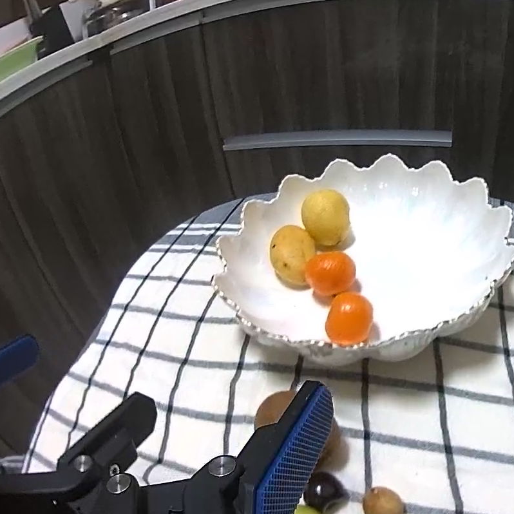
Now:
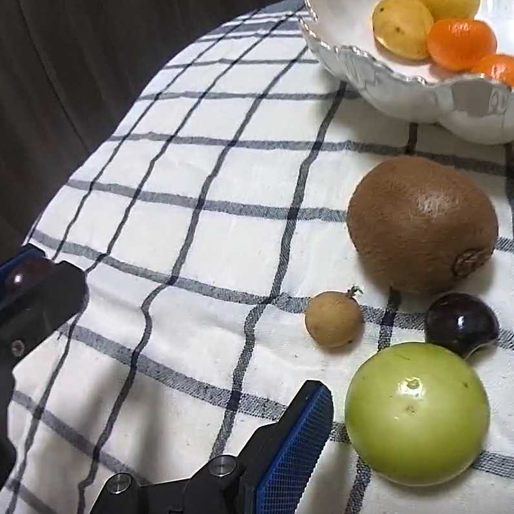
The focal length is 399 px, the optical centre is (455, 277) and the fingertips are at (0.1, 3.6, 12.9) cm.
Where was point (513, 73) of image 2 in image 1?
[355, 311]
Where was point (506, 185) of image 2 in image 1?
[361, 389]
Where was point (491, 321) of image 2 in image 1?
[337, 488]
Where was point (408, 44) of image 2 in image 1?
[294, 275]
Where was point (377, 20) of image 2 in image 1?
[272, 254]
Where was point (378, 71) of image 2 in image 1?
[259, 333]
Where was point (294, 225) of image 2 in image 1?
[230, 427]
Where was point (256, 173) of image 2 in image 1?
[203, 387]
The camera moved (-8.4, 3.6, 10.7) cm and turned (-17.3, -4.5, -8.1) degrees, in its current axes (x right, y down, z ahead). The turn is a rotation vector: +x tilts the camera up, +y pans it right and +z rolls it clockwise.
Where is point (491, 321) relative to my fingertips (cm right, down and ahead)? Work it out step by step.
In image 1: (337, 488)
Lens distortion: too large to triangulate
Estimated depth ≈ 14.9 cm
Right of the camera = (x - centre x) · depth / focal length = (491 - 455) · 14.9 / 399 = 1.3 cm
Down from the camera = (y - centre y) · depth / focal length = (321 - 277) · 14.9 / 399 = 1.6 cm
From the fingertips = (right, down, depth) - fingertips = (1.3, 1.6, 14.9) - (0.1, 3.6, 12.9) = (1.2, -2.0, 2.0) cm
Would closing now pinch that exact spot? no
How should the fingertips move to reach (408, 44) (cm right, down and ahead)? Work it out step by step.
In image 1: (294, 275)
Lens distortion: too large to triangulate
Estimated depth ≈ 24.6 cm
Right of the camera ≈ -3.4 cm
Down from the camera ≈ -16.5 cm
From the fingertips = (right, down, depth) - fingertips = (-3.4, -16.5, 24.6) - (0.1, 3.6, 12.9) = (-3.5, -20.1, 11.7) cm
Would closing now pinch that exact spot? no
